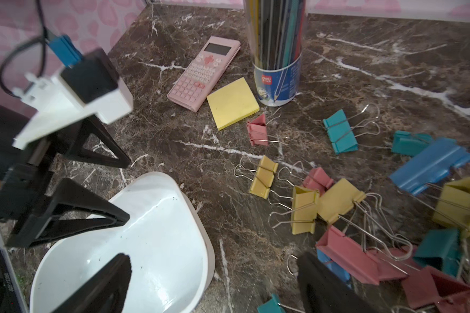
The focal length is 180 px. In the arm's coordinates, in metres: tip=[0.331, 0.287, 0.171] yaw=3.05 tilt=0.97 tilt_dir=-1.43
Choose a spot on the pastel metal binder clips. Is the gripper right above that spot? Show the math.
Pastel metal binder clips: at (306, 205)
Spot straight below the gripper: (250, 261)
Gap right in the picture ≈ 0.070 m
Gap up in the picture ≈ 0.053 m
Picture right, in the arm's axes = (cos(yaw), sin(yaw)) = (cos(3.05), sin(3.05)) = (-0.996, 0.091)
Picture up, in the arm's axes = (-sin(yaw), cos(yaw)) = (-0.091, -0.996)
Move = gap right × picture right + gap up × picture up = 0.070 × (-0.996, 0.091) + 0.053 × (-0.091, -0.996) = (-0.075, -0.046) m
New position = tip + move = (0.331, 0.287) + (-0.075, -0.046) = (0.256, 0.241) m
Distance to move = √((-0.075)² + (-0.046)²) = 0.088 m
Lined up (within 0.02 m)? 0.088 ≥ 0.02, so no
